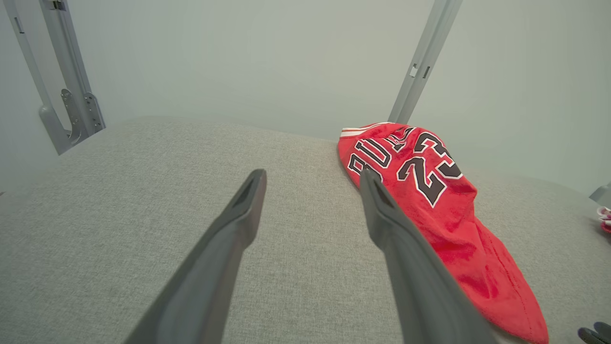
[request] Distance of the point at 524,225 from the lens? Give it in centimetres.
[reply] 34.4 cm
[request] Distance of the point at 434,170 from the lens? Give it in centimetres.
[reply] 28.5 cm
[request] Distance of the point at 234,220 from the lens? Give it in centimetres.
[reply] 8.1 cm
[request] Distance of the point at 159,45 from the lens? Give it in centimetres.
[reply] 59.1 cm
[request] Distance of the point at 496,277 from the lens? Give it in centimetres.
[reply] 23.1 cm
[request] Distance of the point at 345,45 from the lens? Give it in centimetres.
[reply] 59.5 cm
